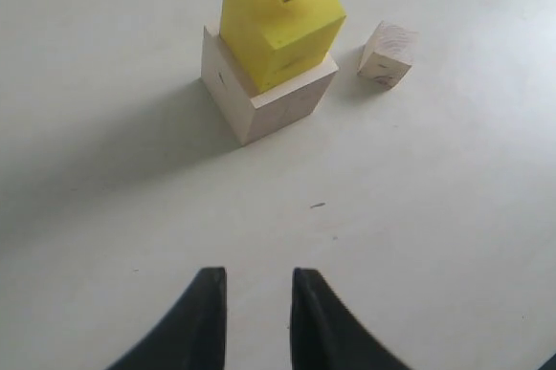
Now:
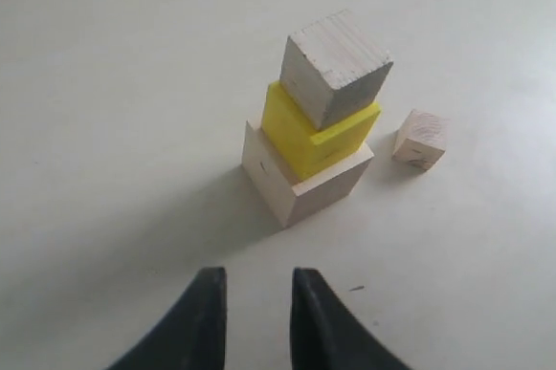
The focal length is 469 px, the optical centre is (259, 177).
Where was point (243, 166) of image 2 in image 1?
[202, 80]
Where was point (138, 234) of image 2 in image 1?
[89, 149]
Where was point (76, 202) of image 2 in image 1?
[19, 114]
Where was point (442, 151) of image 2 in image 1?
[408, 66]
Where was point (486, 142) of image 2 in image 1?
[453, 60]
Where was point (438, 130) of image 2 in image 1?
[405, 44]
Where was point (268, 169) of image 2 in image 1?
[227, 80]
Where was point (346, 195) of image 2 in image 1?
[309, 112]
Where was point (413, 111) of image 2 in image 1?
[382, 23]
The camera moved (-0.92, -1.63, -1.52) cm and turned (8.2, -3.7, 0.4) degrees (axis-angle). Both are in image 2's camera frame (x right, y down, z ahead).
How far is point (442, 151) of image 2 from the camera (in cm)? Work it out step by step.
Match in image 1: (408, 66)
Lens distortion: small
Without the rotation = (408, 66) rotated by (-8.2, 3.7, -0.4) degrees = (438, 132)
Shift in y = 132 - 151 = -19 px
Pixels from centre = 132 - 177 = -45 px
Depth = (focal length * move down - pixels from centre * move ahead) / shift = (469 * (-1.63) - (-45) * (-1.52)) / (-19) = (-764.47 - 68.4) / (-19) = -832.87 / (-19) = 43.8 cm
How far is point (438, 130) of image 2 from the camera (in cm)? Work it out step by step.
Match in image 1: (405, 44)
Lens distortion: small
Without the rotation = (405, 44) rotated by (-8.2, 3.7, -0.4) degrees = (433, 111)
Shift in y = 111 - 130 = -19 px
Pixels from centre = 111 - 177 = -66 px
Depth = (focal length * move down - pixels from centre * move ahead) / shift = (469 * (-1.63) - (-66) * (-1.52)) / (-19) = (-764.47 - 100.32) / (-19) = -864.79 / (-19) = 45.5 cm
